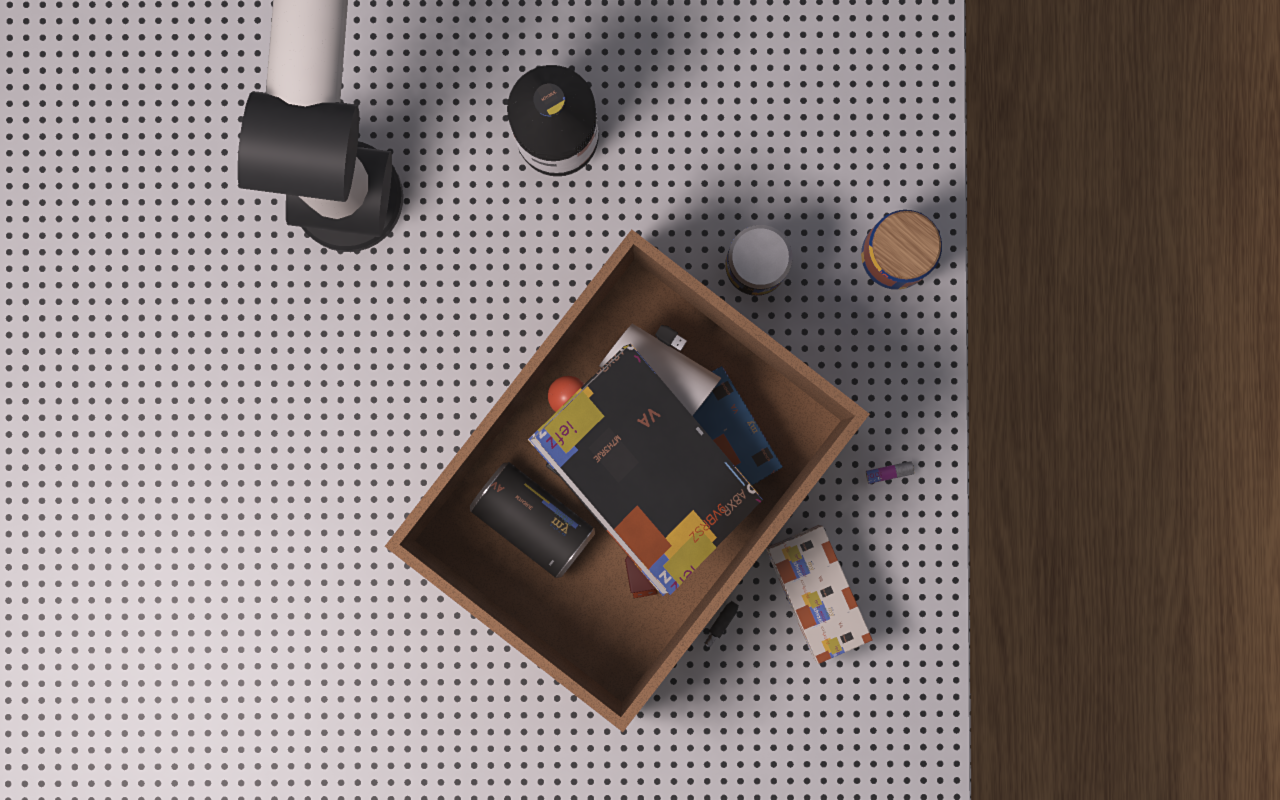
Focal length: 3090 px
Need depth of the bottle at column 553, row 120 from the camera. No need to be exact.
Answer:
3.0 meters
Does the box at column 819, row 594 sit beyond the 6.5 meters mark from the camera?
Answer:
no
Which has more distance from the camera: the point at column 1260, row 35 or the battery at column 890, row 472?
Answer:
the point at column 1260, row 35
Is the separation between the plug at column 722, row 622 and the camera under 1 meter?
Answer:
no
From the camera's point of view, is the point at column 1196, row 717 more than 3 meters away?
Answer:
yes
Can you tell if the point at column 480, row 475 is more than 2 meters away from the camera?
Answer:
yes
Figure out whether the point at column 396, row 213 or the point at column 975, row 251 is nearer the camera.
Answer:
the point at column 396, row 213
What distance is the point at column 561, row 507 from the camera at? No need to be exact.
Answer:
3.2 meters
